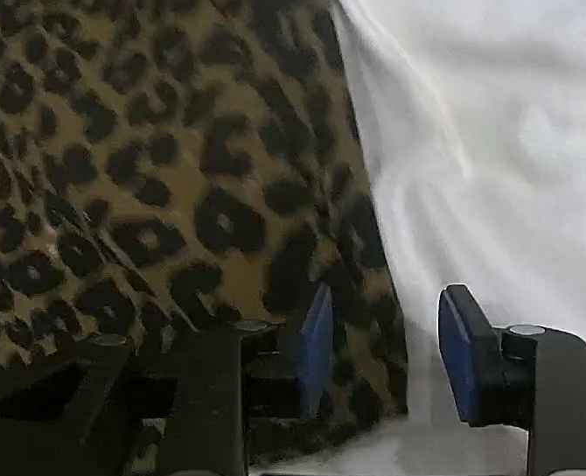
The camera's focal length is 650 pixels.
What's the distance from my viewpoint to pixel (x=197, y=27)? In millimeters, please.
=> 250 mm
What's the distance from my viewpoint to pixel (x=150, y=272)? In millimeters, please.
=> 247 mm
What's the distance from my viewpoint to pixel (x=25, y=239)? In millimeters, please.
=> 282 mm
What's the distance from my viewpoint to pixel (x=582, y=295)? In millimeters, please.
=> 174 mm
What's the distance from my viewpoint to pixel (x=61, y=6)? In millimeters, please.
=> 275 mm
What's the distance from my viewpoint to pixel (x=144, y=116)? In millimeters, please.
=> 254 mm
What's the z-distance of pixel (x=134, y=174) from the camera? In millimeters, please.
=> 252 mm
